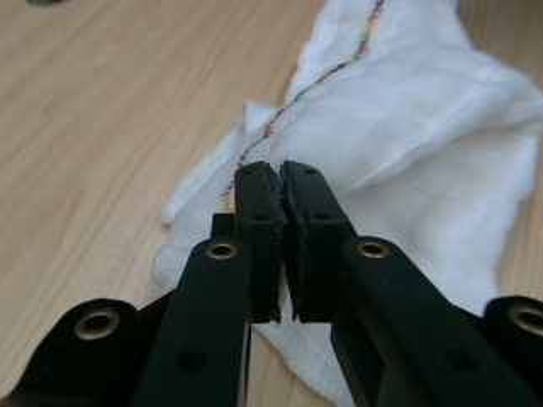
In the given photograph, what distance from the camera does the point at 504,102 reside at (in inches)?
5.53

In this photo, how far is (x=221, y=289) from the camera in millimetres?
64

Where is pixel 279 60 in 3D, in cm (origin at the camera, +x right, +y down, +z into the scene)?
(0.5, -9.8, 25.2)

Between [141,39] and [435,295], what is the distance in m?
0.275

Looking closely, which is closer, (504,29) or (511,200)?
(511,200)

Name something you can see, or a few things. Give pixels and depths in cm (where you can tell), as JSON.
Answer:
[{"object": "cloth", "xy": [416, 136], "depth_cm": 12.3}, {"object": "hem", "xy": [268, 129]}]

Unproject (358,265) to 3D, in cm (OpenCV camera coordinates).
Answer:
(1.7, 1.2, 7.2)

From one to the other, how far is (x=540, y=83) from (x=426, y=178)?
0.468 feet

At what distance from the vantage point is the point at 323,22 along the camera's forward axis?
207 millimetres

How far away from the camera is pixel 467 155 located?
6.40 inches

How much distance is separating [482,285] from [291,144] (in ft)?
0.318

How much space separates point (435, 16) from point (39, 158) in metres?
0.232

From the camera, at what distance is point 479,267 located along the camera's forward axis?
153 mm

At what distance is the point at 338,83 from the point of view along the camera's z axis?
14.2 cm

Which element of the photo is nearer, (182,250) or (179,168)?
(182,250)

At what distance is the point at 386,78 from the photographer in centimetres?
13.9

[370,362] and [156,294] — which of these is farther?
[156,294]

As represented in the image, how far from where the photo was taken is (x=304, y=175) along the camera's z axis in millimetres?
103
